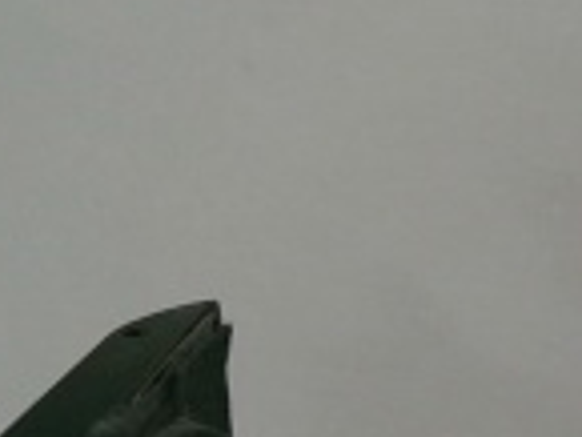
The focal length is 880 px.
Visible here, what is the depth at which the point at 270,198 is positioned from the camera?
20.3cm

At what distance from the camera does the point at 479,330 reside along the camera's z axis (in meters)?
0.17

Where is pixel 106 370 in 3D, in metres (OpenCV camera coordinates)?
(-0.017, 0.014, 0.085)

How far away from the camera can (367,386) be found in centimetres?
16.7

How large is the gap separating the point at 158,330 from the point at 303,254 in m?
0.10

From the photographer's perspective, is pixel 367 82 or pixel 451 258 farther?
pixel 367 82

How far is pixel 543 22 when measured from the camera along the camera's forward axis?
20.9cm

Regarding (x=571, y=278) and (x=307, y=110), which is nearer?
(x=571, y=278)

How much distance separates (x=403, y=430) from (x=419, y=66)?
0.307ft

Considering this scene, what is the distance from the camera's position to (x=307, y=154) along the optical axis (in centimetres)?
20.7

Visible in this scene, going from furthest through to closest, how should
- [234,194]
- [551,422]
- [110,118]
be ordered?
[110,118] → [234,194] → [551,422]

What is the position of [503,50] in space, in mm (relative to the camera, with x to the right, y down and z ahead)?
(51, -40, 208)

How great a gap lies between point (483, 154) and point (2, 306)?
0.368 feet

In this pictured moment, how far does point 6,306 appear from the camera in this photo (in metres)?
0.21

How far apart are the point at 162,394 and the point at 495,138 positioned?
0.420 ft

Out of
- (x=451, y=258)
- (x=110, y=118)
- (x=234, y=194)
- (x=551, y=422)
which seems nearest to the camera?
(x=551, y=422)

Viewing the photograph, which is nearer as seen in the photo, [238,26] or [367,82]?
[367,82]

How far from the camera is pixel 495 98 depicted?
199mm

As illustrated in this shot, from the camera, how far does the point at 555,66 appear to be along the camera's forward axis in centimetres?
19.9

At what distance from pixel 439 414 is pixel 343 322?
0.03 metres

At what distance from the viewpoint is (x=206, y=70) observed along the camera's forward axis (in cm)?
23.5

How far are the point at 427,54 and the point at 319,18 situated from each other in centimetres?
3.4

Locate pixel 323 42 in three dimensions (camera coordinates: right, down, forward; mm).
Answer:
(9, -44, 228)
